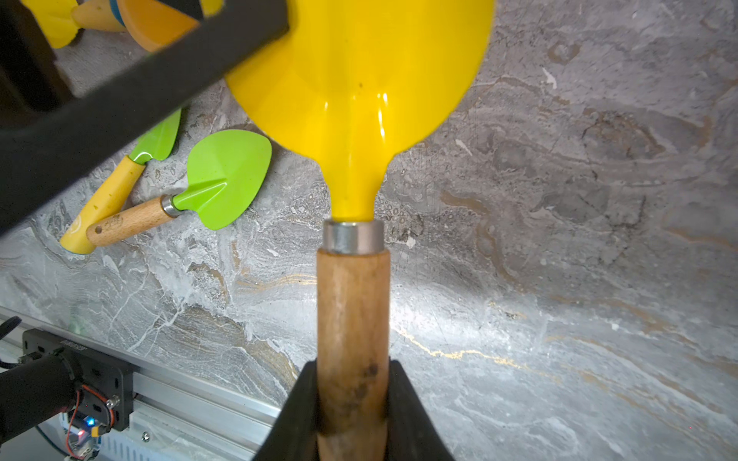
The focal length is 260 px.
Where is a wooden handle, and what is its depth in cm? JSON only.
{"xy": [352, 277], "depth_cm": 6.7}
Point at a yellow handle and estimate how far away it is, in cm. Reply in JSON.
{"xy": [106, 202], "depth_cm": 24.4}
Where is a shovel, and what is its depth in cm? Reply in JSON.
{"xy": [229, 159], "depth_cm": 21.5}
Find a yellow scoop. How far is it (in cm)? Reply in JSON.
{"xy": [365, 77], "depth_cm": 6.8}
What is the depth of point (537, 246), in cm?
15.5
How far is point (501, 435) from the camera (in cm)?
16.8
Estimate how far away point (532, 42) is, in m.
0.149
